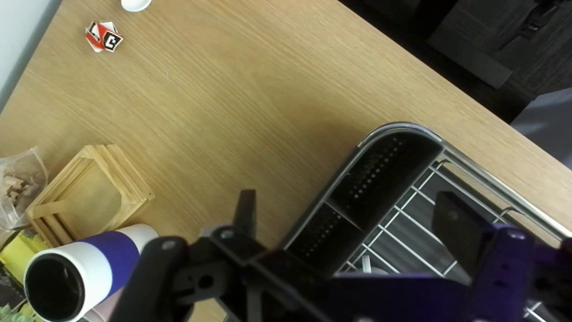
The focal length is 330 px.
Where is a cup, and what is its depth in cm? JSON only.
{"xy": [78, 272], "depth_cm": 37.9}
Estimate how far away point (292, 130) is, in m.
0.462
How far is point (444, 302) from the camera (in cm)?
8.6
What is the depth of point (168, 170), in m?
0.504
